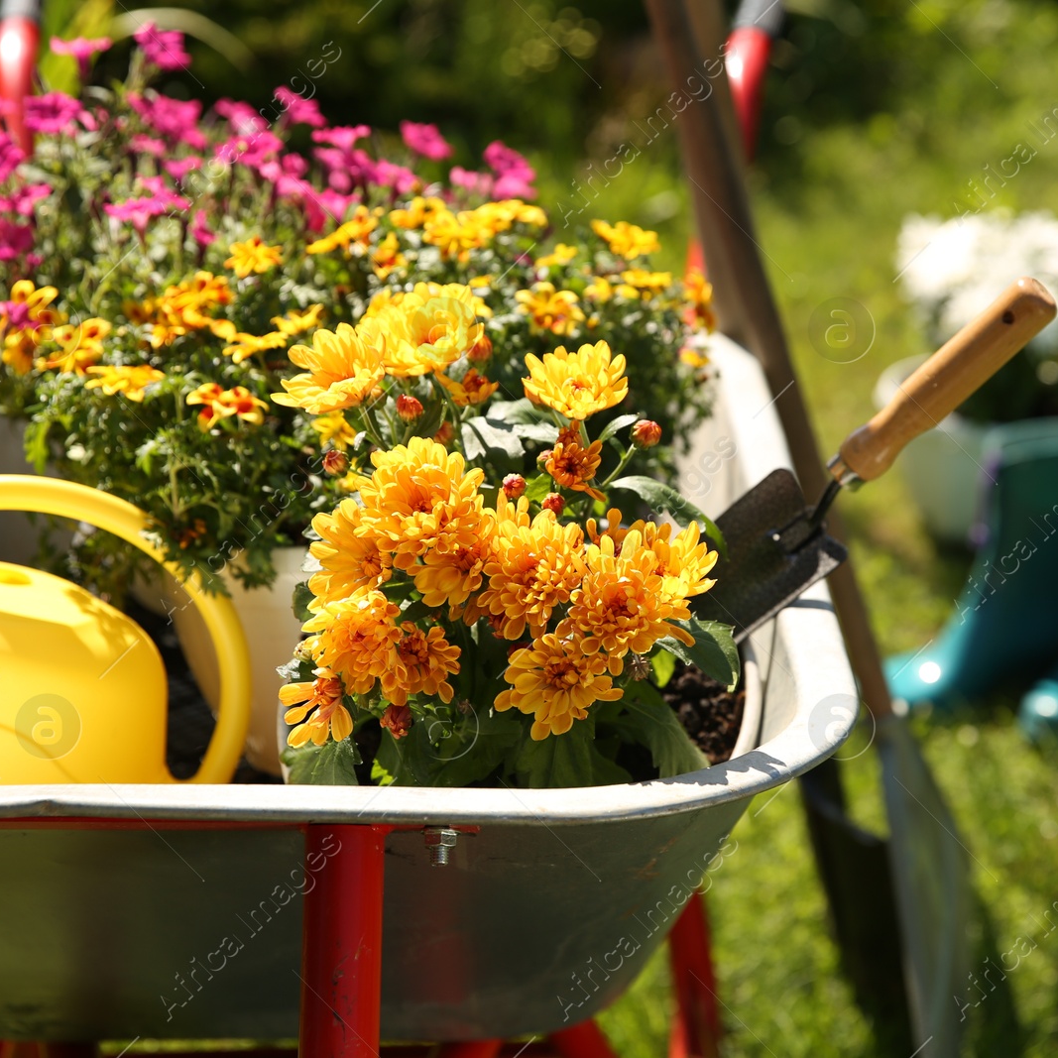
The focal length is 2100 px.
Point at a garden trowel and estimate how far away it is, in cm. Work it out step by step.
Pixel: (780, 507)
Edges: (704, 614), (1040, 285)
Apparent size = √((1040 - 704)² + (614 - 285)²) = 470 px
Actual size ≈ 24.2 cm
Depth = focal length × actual size / apparent size = 2100 × 24.2 / 470 = 108.1 cm
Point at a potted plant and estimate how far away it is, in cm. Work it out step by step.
Pixel: (1028, 376)
Edges: (949, 541), (1037, 214)
Apparent size = √((1037 - 949)² + (541 - 214)²) = 339 px
Actual size ≈ 28.6 cm
Depth = focal length × actual size / apparent size = 2100 × 28.6 / 339 = 177.2 cm
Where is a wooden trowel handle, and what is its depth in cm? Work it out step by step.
Pixel: (947, 380)
Edges: (836, 478), (1045, 289)
Apparent size = √((1045 - 836)² + (478 - 289)²) = 282 px
Actual size ≈ 14.2 cm
Depth = focal length × actual size / apparent size = 2100 × 14.2 / 282 = 105.7 cm
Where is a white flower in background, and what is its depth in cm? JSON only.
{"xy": [999, 261], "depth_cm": 176.1}
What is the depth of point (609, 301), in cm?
111.8
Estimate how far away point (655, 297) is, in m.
1.137
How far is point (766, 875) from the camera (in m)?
1.491
